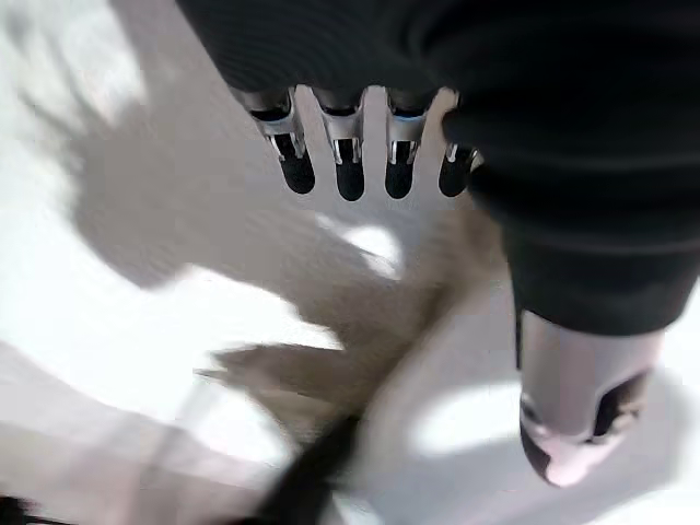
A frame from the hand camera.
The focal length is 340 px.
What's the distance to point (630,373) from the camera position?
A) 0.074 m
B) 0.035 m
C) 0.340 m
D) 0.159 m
A

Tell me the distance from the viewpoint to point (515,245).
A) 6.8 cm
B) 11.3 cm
A

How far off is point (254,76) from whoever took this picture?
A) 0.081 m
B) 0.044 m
A

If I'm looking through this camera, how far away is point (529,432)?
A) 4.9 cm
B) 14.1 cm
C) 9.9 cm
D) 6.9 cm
C

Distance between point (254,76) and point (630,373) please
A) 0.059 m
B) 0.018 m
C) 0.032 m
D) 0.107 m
D

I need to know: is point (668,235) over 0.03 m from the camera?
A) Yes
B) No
A

